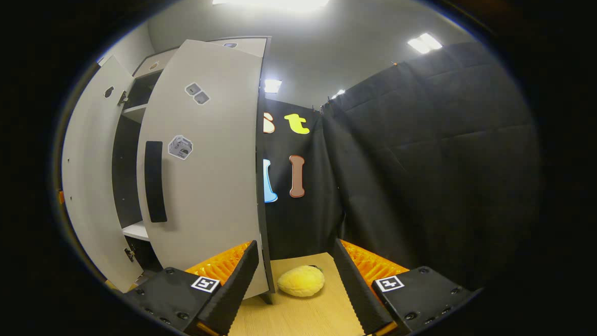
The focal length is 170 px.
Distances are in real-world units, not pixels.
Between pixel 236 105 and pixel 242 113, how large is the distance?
0.077 feet

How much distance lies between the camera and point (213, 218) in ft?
0.854

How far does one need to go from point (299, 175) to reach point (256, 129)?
0.724 metres

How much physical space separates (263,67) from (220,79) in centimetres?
14.1

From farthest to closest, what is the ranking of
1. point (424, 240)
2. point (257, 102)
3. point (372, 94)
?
point (372, 94), point (424, 240), point (257, 102)

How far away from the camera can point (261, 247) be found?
1.074 ft

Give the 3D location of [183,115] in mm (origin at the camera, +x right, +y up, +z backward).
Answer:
(-209, 111, -225)

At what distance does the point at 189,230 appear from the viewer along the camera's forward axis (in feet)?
0.729

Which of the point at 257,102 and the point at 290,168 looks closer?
the point at 257,102

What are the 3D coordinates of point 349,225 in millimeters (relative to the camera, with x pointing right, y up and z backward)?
(358, -452, -1012)

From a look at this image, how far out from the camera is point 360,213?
3.074 feet

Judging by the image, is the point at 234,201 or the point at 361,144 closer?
the point at 234,201

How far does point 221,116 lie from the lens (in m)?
0.279

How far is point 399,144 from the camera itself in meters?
0.733

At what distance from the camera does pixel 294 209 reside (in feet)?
3.236

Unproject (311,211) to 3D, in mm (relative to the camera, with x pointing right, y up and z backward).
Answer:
(92, -335, -1068)

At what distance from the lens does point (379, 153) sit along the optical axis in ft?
2.796

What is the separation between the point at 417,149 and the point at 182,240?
37.23 inches

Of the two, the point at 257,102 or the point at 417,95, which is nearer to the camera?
the point at 257,102

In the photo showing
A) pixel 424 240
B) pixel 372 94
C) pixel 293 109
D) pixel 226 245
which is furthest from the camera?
pixel 293 109

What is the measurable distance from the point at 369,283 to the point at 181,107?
1.205 feet

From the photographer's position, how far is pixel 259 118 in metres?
0.337

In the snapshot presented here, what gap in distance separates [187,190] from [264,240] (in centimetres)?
21.4
